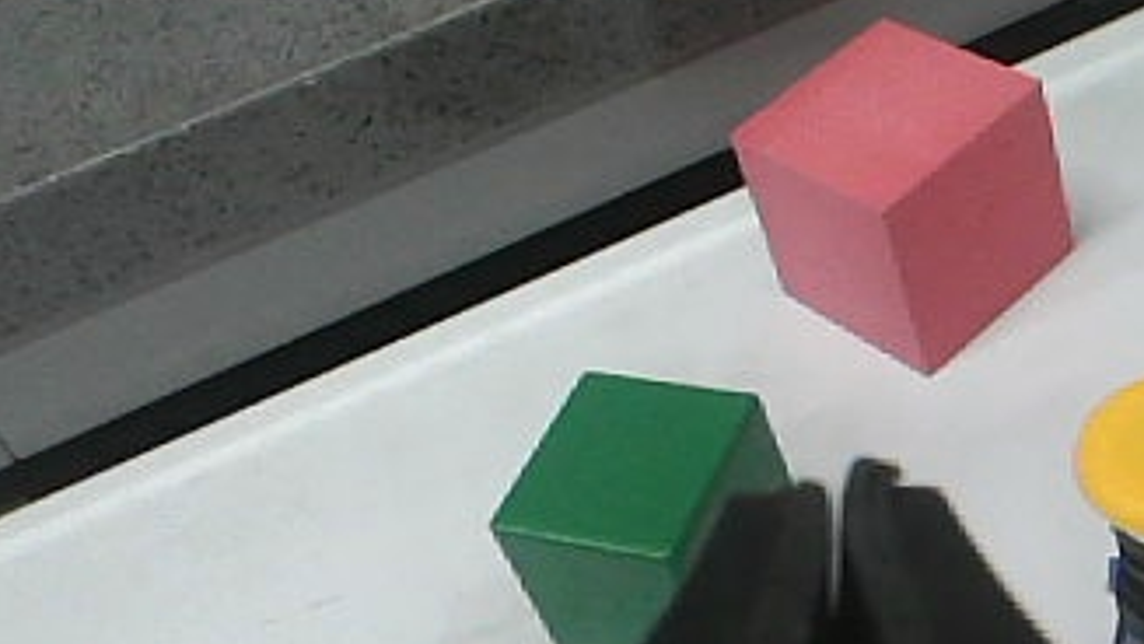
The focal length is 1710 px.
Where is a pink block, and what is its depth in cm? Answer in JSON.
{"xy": [900, 169], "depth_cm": 43.5}
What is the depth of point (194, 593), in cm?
46.9
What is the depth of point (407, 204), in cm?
50.7
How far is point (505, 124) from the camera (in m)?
0.50
